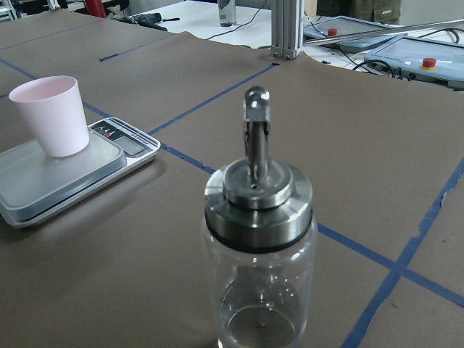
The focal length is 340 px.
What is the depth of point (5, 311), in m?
0.304
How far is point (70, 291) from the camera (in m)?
0.315
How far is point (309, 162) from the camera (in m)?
0.442
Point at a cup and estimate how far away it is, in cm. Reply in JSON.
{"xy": [47, 101], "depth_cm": 37.2}
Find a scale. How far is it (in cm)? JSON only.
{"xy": [40, 185], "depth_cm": 38.9}
